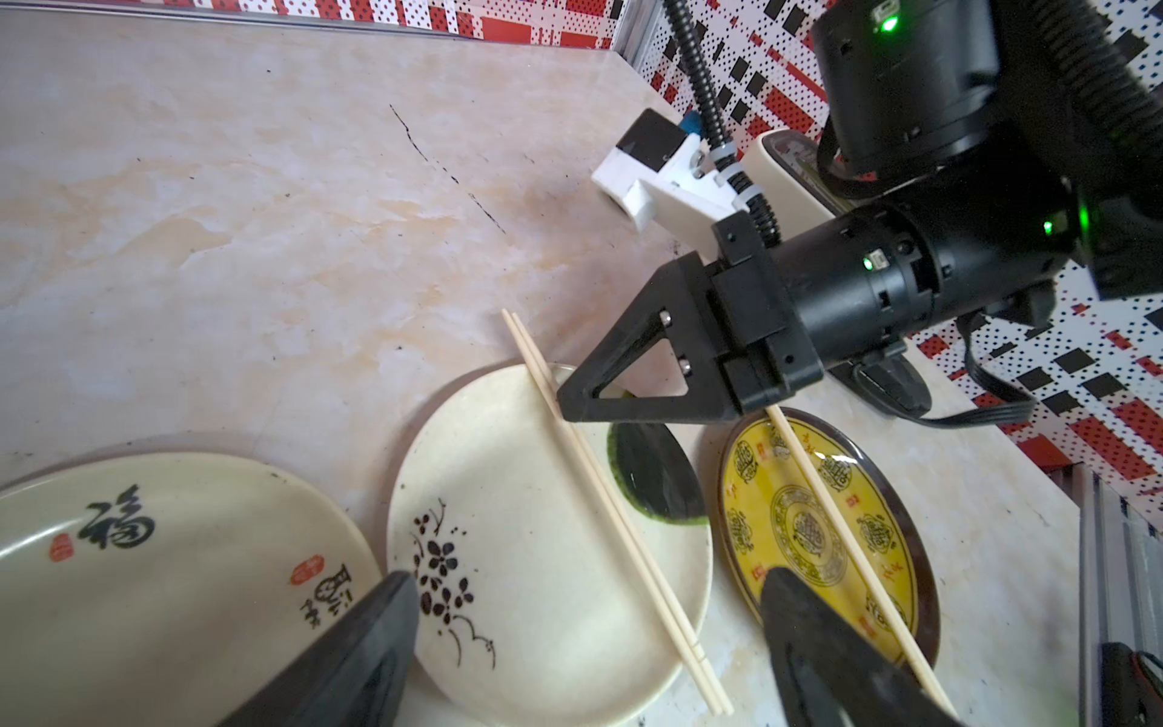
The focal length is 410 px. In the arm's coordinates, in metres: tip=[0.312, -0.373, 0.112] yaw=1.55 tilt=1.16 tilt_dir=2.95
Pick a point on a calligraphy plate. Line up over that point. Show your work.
Calligraphy plate: at (167, 558)
Going straight down, the gripper lands at: (505, 638)
Gap right in the picture ≈ -0.121 m
Gap up in the picture ≈ 0.018 m
Picture right, in the arm's axes = (cos(yaw), sin(yaw)) = (cos(1.55), sin(1.55)) = (0.021, 1.000)
Picture up, in the arm's axes = (-sin(yaw), cos(yaw)) = (-1.000, 0.021)
Move = gap right · picture right + gap up · picture up = -0.121 · (0.021, 1.000) + 0.018 · (-1.000, 0.021) = (-0.021, -0.121) m
New position = tip + move = (0.312, -0.373) + (-0.021, -0.121) = (0.291, -0.494) m
Length of the move = √((-0.021)² + (-0.121)²) = 0.123 m
Lined up before the move (within 0.02 m)? 0.123 ≥ 0.02, so no
